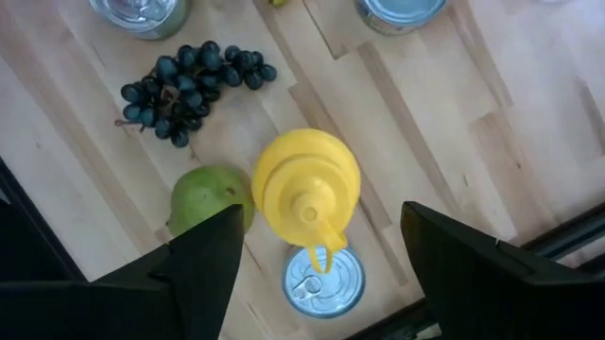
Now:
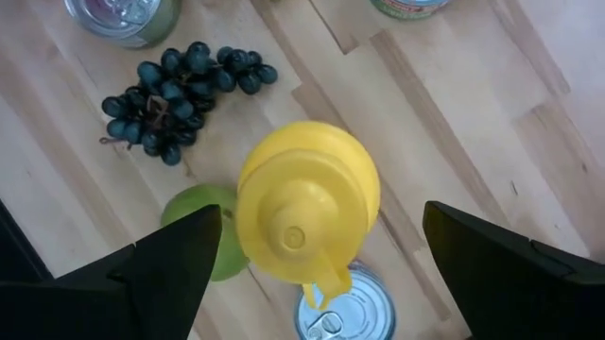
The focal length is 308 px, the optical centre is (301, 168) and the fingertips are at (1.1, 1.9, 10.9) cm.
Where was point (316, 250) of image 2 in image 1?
[323, 222]
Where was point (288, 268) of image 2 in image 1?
[305, 234]
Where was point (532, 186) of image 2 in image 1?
[479, 179]
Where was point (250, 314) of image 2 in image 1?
[242, 278]
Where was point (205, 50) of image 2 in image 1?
[216, 49]
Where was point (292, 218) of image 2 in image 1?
[308, 202]
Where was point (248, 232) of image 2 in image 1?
[274, 210]
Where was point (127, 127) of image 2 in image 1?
[142, 112]
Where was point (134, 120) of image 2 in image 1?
[148, 106]
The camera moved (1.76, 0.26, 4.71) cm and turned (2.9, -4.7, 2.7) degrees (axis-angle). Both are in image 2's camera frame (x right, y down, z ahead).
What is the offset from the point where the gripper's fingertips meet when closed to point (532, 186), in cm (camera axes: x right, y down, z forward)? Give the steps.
In image 1: (479, 179)
Lens distortion: small, but the parallax is too slight for a reliable depth
Estimated depth ≈ 26.7 cm
Right of the camera ≈ 20.4 cm
Down from the camera ≈ 1.6 cm
Offset = (right, down, depth) - fingertips = (20.4, 1.6, 26.7) - (1.1, 1.9, 10.9) = (19.3, -0.3, 15.8) cm
Between the fingers? no
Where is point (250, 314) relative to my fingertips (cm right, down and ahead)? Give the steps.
In image 1: (242, 278)
Lens distortion: small
With the camera's turn undone = (242, 278) rotated by (-2.9, 4.7, -2.7) degrees = (273, 297)
Disparity in x = 273 - 250 = 23 px
Pixels from centre = 273 - 301 = -28 px
Depth = (focal length * move right - pixels from centre * move ahead) / disparity = (308 * 1.76 - (-28) * 4.71) / 23 = (542.08 - (-131.88)) / 23 = 673.96 / 23 = 29.3 cm
Right of the camera ≈ -4.9 cm
Down from the camera ≈ 14.1 cm
Offset = (right, down, depth) - fingertips = (-4.9, 14.1, 29.3) - (1.1, 1.9, 10.9) = (-6.0, 12.2, 18.4) cm
Between the fingers? no
